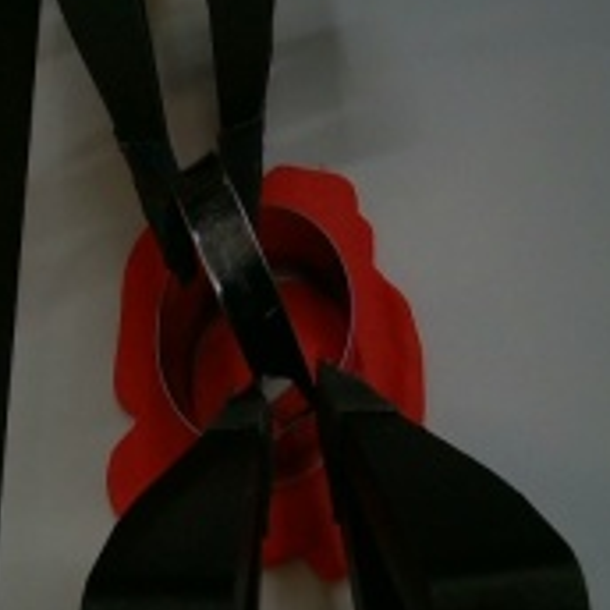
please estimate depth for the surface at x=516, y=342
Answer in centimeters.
The camera is 18.7 cm from the surface at x=516, y=342.
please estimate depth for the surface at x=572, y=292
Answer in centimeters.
The camera is 19.1 cm from the surface at x=572, y=292.
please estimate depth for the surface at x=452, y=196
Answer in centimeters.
The camera is 20.7 cm from the surface at x=452, y=196.
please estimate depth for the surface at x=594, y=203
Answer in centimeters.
The camera is 20.0 cm from the surface at x=594, y=203.
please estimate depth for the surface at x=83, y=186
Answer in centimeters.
The camera is 23.0 cm from the surface at x=83, y=186.
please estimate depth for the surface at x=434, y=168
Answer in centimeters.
The camera is 21.2 cm from the surface at x=434, y=168.
